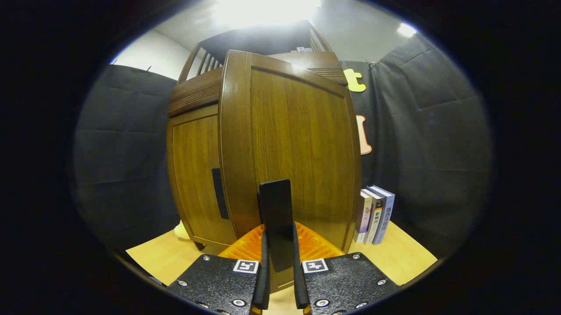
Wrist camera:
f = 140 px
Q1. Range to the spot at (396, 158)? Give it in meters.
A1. 0.488

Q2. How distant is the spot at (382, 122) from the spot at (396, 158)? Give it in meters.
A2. 0.223

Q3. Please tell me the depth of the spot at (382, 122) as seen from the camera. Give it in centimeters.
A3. 55.5

